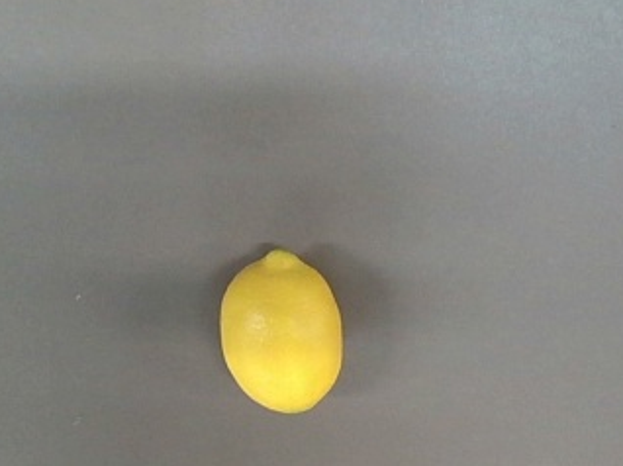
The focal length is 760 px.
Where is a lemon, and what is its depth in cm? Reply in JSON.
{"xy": [279, 308], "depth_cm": 39.4}
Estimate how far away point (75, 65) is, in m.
0.41
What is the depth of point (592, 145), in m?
0.41
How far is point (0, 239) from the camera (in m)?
0.44
